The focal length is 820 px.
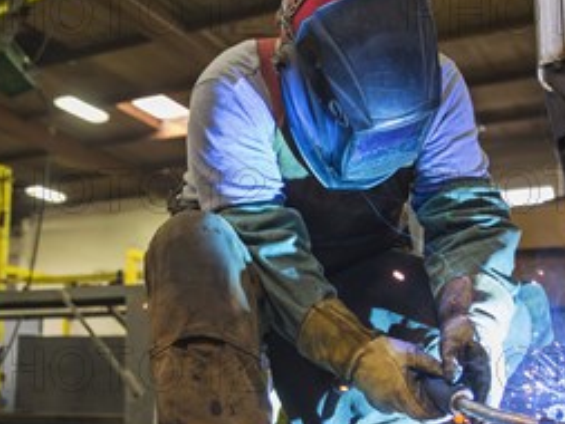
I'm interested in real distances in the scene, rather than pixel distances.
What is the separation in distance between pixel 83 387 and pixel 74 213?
8.68 m

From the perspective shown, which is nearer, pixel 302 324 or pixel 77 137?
pixel 302 324

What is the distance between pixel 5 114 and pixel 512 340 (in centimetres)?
789

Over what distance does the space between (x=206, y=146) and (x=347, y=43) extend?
259mm

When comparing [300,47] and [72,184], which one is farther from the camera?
[72,184]

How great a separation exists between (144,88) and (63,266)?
512 cm

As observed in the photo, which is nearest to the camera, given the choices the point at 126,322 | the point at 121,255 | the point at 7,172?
the point at 126,322

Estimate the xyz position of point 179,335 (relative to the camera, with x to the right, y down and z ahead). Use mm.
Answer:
(-129, 155, 1014)

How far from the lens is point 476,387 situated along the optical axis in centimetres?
101

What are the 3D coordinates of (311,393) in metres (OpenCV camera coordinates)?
(0.04, 0.27, 1.21)

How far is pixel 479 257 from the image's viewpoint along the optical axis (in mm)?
1210

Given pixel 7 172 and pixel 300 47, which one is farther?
pixel 7 172

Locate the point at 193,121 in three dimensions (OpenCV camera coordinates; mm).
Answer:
(-134, -134, 1220)

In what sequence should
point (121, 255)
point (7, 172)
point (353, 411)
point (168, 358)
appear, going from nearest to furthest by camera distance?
1. point (168, 358)
2. point (353, 411)
3. point (7, 172)
4. point (121, 255)

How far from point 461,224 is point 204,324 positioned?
484 mm

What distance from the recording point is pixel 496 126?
9.12 meters

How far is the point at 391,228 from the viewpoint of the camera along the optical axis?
4.67 ft

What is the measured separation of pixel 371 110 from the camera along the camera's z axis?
1063mm

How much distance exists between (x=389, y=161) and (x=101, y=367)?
3597mm

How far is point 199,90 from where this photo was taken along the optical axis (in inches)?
48.3

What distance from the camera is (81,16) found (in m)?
6.69

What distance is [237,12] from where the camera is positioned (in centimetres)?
663

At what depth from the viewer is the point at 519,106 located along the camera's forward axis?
28.1 feet
